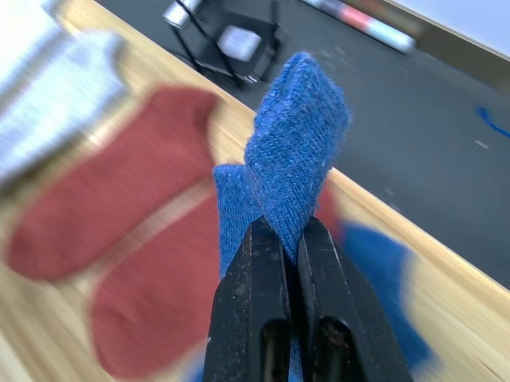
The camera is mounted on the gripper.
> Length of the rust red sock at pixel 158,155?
about 7.5 inches
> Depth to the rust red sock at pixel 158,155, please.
about 9.4 inches
